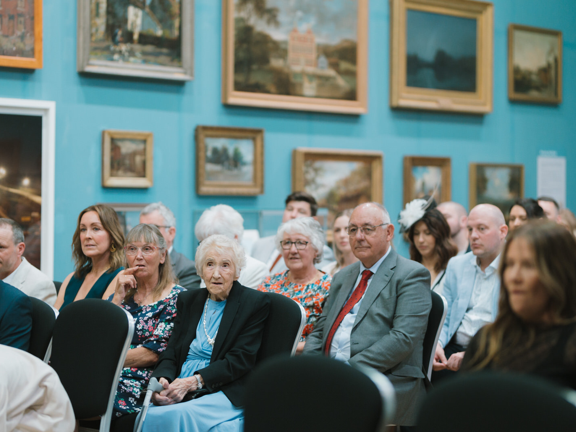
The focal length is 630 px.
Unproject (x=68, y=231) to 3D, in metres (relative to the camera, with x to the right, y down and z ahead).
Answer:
(-2.21, 0.16, 6.29)

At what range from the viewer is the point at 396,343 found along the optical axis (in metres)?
3.72

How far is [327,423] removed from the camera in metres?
2.26

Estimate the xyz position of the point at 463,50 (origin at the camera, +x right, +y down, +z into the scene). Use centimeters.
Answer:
(226, -214, 806)

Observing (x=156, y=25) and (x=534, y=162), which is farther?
(x=534, y=162)

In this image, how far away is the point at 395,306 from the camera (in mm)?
3911

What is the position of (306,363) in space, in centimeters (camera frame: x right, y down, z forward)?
(7, 55, 233)

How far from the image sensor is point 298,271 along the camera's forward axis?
15.3ft

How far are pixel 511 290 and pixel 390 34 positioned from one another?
6050 millimetres

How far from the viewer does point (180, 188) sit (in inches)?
267

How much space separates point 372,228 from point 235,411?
4.71 ft

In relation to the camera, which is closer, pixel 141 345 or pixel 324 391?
pixel 324 391

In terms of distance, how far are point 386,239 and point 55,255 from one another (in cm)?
365

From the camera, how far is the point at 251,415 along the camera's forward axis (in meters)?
2.41

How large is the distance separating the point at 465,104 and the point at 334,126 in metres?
1.87

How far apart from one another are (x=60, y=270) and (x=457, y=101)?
521cm

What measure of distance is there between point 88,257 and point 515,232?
140 inches

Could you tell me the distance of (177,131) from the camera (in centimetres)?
676

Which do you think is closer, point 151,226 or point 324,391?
point 324,391

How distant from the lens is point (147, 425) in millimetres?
3558

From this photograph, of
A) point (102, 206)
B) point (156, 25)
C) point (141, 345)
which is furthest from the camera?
point (156, 25)

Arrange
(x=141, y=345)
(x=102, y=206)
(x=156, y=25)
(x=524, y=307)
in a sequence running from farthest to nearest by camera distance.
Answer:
(x=156, y=25), (x=102, y=206), (x=141, y=345), (x=524, y=307)

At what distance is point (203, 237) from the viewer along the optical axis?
225 inches
